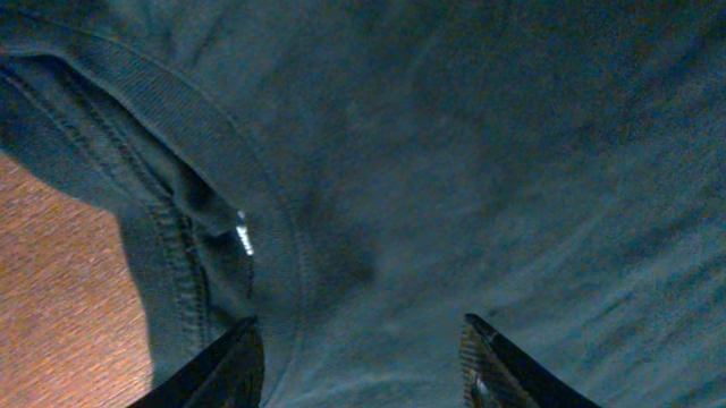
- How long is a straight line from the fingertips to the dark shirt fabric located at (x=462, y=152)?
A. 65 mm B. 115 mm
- A.
